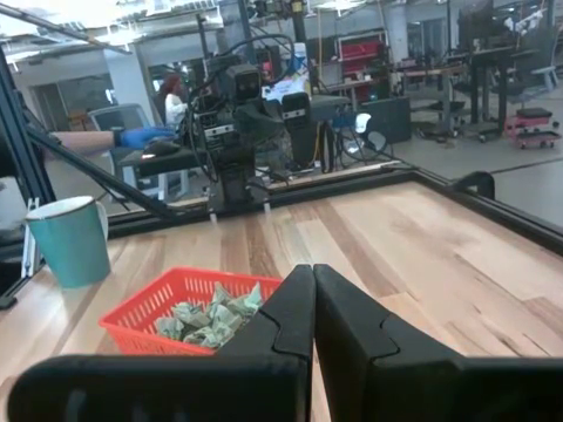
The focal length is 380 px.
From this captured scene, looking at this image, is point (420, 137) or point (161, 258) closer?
point (161, 258)

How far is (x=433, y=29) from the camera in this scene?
13.304 feet

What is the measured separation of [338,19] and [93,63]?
2.540 m

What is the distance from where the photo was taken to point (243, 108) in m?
0.564

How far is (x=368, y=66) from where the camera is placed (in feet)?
13.554

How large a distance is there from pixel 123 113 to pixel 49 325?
2313mm

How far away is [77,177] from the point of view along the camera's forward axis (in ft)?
2.427

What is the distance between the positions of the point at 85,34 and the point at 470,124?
4.077 metres

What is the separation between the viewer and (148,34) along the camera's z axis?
364.5 cm

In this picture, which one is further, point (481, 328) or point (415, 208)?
point (415, 208)

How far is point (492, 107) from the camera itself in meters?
4.256

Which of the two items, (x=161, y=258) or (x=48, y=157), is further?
(x=48, y=157)

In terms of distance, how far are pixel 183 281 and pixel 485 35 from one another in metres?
4.678

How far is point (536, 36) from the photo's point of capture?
13.217ft

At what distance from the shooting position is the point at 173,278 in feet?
1.425

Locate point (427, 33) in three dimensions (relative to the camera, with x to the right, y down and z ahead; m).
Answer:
(1.554, -1.895, 4.067)

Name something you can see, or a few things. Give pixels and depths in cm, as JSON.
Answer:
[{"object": "teal cup", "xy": [70, 239], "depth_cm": 53.6}]

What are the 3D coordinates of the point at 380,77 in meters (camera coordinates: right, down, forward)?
(1.079, -1.453, 4.170)
